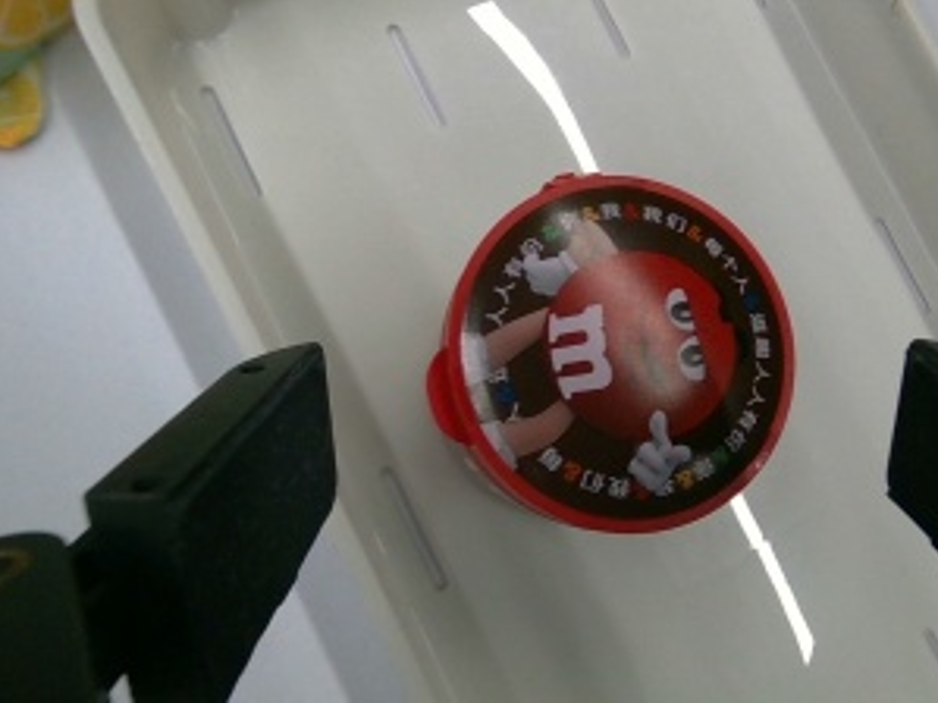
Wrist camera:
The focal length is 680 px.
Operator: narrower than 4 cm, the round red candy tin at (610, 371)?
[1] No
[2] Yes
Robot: 1
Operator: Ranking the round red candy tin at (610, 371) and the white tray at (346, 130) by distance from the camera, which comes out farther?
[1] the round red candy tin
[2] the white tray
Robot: 2
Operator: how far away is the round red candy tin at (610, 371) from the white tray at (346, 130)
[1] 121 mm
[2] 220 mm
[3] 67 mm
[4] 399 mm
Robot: 1
